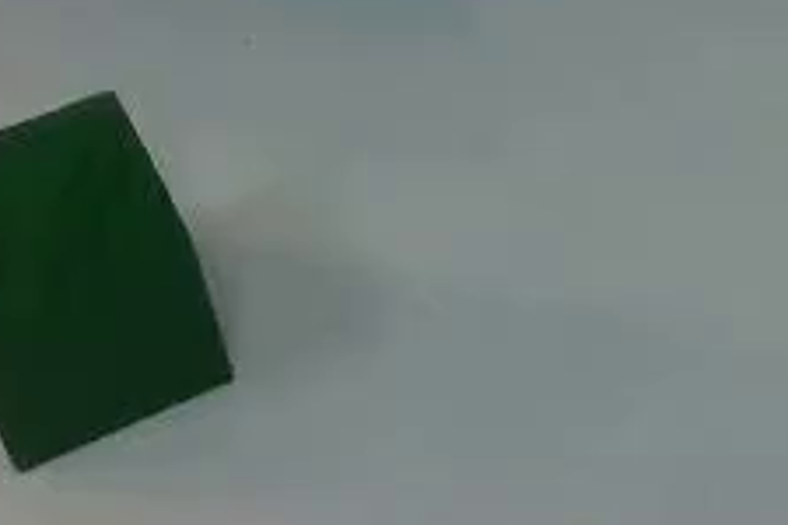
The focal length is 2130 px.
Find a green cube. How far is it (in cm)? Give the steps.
Pixel: (64, 271)
Opposite edges: (5, 132), (129, 421)
Size in the image = sqrt((129 - 5)**2 + (421 - 132)**2) = 314 px
Physical size ~ 6.7 cm
Depth = focal length * physical size / size in the image = 2130 * 6.7 / 314 = 45.4 cm
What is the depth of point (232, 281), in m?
0.486
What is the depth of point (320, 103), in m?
0.521
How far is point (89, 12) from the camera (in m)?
0.541
